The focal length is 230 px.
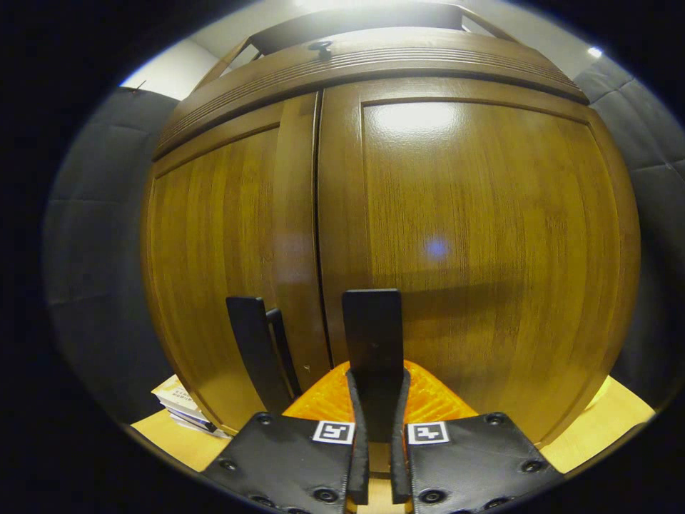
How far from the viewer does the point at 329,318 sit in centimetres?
15.8

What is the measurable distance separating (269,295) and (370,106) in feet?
0.60

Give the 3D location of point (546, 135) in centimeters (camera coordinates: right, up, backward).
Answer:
(15.8, 11.8, -10.3)

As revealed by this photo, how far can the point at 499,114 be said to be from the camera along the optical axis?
0.375 ft

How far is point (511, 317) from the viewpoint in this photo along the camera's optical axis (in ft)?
0.41

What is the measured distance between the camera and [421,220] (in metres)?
0.14

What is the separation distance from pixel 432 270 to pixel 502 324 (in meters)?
0.07

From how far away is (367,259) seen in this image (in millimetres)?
148

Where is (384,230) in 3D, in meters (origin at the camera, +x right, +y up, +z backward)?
(0.027, 0.020, -0.144)

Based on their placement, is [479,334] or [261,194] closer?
[479,334]

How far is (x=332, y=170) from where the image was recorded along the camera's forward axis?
150 millimetres

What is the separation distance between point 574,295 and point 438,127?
0.18 meters

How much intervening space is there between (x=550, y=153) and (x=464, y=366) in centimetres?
20.5

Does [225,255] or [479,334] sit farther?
[225,255]

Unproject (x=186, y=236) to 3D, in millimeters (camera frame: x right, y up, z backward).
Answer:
(-161, 24, -195)

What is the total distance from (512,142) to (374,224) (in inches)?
5.09

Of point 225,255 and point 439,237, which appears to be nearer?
point 439,237

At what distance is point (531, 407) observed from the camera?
119 millimetres

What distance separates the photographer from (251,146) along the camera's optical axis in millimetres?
168

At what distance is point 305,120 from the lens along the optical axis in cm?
15.4

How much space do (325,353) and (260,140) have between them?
8.00 inches
